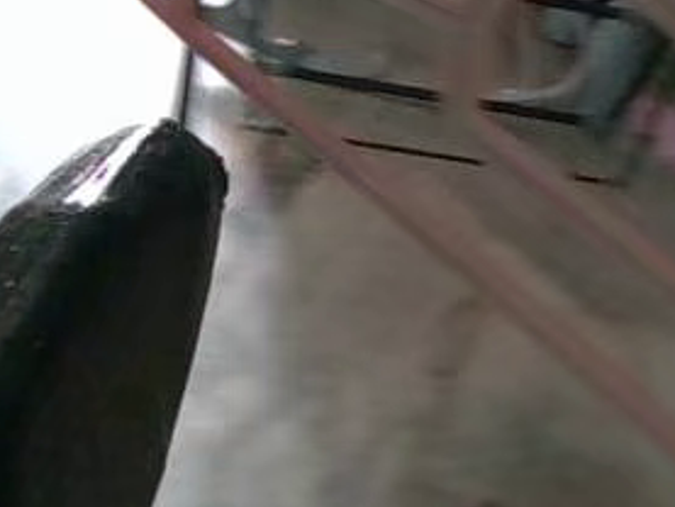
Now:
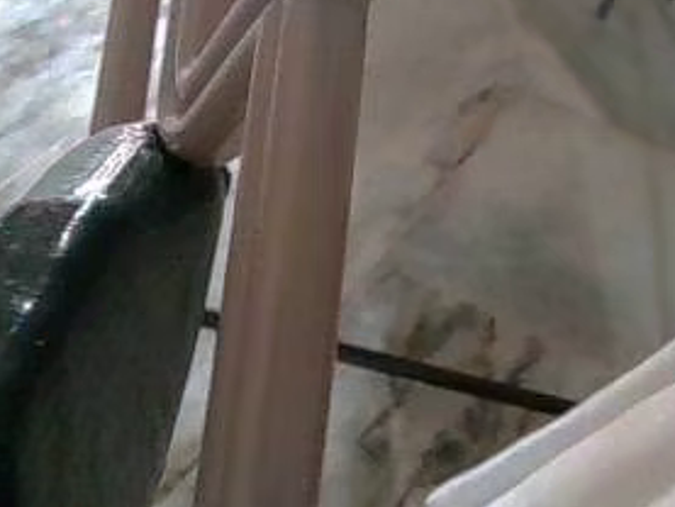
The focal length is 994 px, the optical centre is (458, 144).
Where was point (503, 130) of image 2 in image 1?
[488, 331]
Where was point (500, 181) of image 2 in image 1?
[496, 379]
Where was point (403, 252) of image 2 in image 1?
[419, 462]
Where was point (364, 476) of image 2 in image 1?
out of view
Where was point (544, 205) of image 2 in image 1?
[541, 396]
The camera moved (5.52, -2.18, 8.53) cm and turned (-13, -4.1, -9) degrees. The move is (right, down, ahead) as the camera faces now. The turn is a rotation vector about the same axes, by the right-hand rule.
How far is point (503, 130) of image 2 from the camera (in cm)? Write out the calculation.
Match in image 1: (488, 331)
Lens distortion: small
Corrected for the turn = (488, 331) rotated by (13, 4.1, 9) degrees = (547, 112)
Parallax in x = 547 − 503 = 44 px
Pixels from centre = 547 − 458 = 89 px
Depth = (focal length × move right − pixels from centre × move ahead) / parallax = (994 × 5.52 − 89 × 8.53) / 44 = (5486.88 − 759.17) / 44 = 4727.71 / 44 = 107.4 cm
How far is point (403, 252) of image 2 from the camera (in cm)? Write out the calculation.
Match in image 1: (419, 462)
Lens distortion: small
Corrected for the turn = (419, 462) rotated by (13, 4.1, 9) degrees = (461, 223)
Parallax in x = 461 − 403 = 58 px
Pixels from centre = 461 − 458 = 3 px
Depth = (focal length × move right − pixels from centre × move ahead) / parallax = (994 × 5.52 − 3 × 8.53) / 58 = (5486.88 − 25.59) / 58 = 5461.29 / 58 = 94.2 cm
